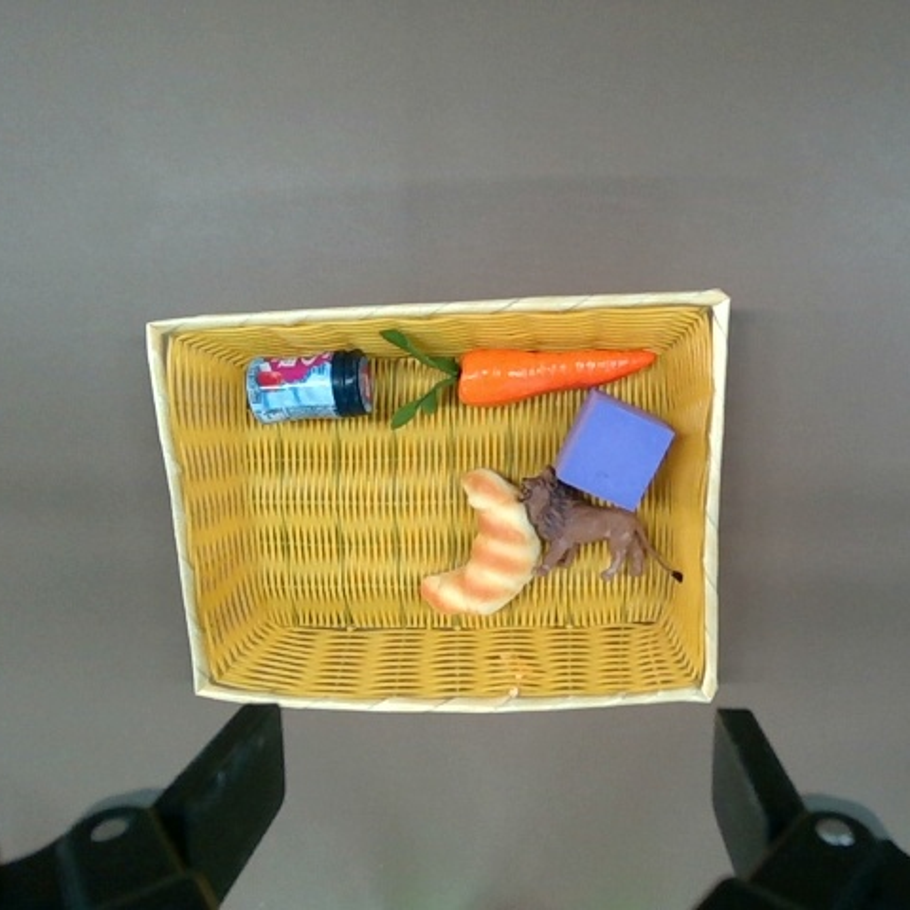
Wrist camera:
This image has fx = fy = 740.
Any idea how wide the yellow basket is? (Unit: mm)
378
